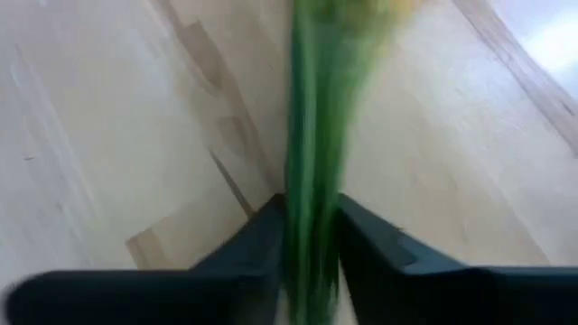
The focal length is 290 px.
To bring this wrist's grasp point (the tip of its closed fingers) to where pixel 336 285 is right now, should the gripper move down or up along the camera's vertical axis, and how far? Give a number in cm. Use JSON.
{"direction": "down", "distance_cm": 1.8}

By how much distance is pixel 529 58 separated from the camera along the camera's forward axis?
87 mm

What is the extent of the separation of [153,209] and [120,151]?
0.056ft

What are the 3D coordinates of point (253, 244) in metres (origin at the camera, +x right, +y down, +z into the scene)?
(-0.008, 0.019, 0.068)

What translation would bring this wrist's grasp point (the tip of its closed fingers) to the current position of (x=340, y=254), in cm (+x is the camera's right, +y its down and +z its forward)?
(0.6, 1.0, -1.9)

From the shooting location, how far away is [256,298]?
52 millimetres

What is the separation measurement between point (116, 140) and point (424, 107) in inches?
3.33

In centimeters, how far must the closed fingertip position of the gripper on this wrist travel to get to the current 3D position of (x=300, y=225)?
2.7

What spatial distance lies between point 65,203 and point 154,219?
2.3 cm

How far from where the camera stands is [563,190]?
0.09 m

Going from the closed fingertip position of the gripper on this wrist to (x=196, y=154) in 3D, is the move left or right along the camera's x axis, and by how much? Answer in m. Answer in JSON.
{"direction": "left", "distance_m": 0.034}

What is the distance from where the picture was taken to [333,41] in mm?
94

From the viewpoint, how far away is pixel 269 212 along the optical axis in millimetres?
82

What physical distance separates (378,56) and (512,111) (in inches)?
1.66

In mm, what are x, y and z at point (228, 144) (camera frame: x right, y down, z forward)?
(-15, -4, 75)

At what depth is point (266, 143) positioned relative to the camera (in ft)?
0.25

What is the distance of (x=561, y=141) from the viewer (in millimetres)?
86

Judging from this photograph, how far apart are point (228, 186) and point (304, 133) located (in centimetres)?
3.1

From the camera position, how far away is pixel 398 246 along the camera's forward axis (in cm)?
6.7

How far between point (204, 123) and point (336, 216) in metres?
0.04

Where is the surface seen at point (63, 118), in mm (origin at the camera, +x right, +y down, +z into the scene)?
(-57, -11, 74)

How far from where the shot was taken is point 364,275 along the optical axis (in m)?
0.07
